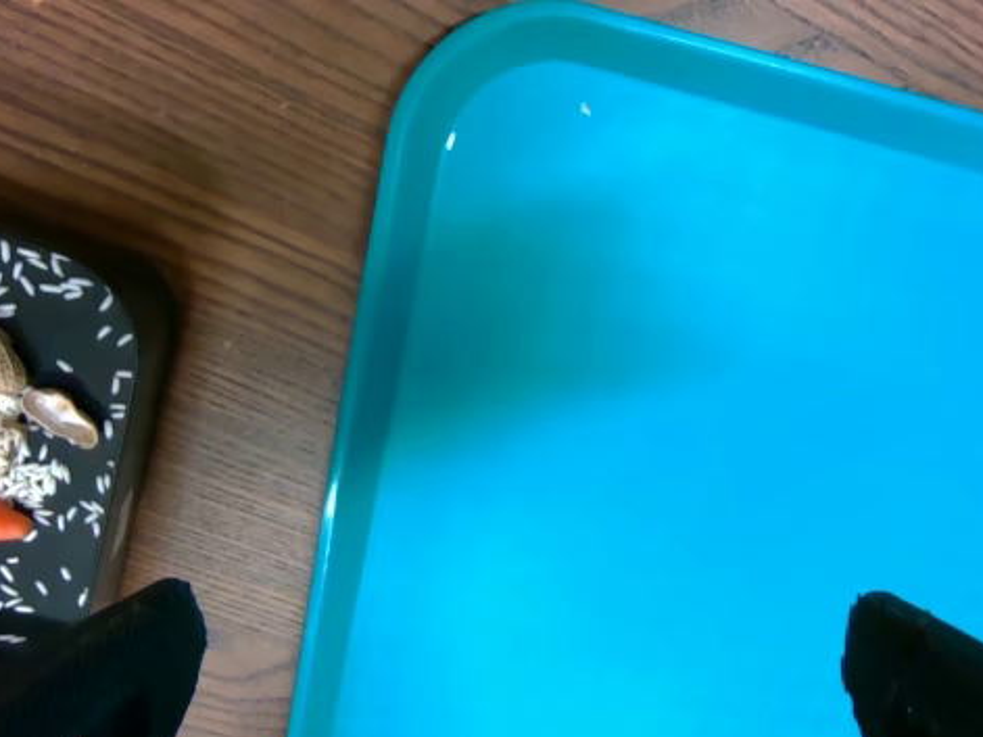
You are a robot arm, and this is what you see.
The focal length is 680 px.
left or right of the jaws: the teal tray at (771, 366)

right

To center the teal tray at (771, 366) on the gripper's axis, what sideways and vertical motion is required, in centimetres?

8.6 centimetres to the right; 2.9 centimetres down

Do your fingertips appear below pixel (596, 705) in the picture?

no

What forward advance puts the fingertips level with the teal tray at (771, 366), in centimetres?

14.6 centimetres

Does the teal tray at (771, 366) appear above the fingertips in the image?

yes

